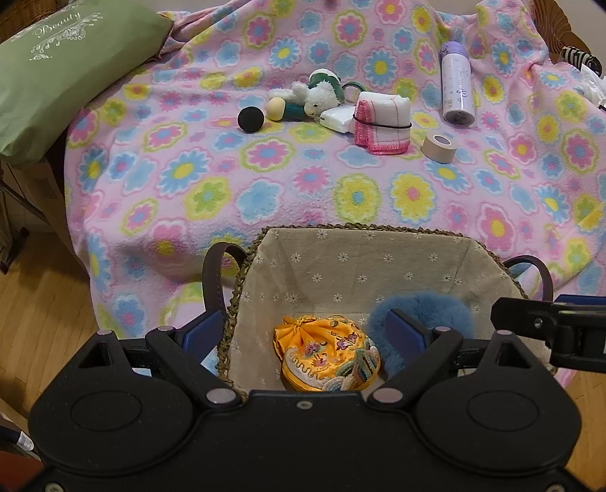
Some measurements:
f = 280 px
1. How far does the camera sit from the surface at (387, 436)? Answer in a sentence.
In camera coordinates, the surface at (387, 436) has a depth of 46 mm.
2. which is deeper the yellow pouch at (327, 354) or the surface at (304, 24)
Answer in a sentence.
Of the yellow pouch at (327, 354) and the surface at (304, 24), the one sitting further away is the surface at (304, 24).
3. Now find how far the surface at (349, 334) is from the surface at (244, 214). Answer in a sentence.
The distance of the surface at (244, 214) from the surface at (349, 334) is about 153 mm.
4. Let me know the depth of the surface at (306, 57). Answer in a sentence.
The surface at (306, 57) appears at a camera distance of 448 mm.
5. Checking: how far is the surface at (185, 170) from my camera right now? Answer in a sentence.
From the lens, the surface at (185, 170) is about 315 mm away.
